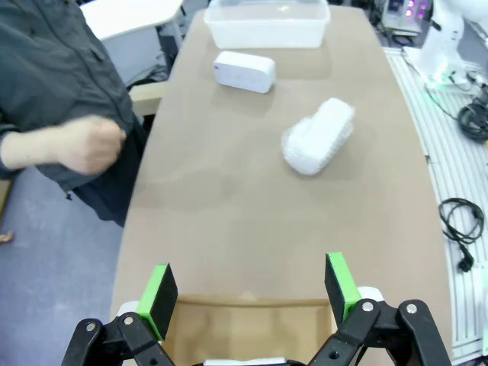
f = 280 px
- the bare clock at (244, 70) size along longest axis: 6 inches
